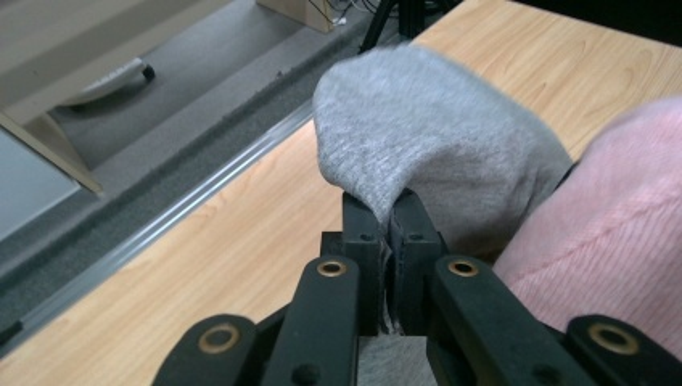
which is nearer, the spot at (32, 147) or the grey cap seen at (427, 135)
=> The grey cap seen at (427, 135)
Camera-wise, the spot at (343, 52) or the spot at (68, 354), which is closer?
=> The spot at (68, 354)
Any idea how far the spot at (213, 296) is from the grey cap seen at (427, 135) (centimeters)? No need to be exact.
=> 27 cm
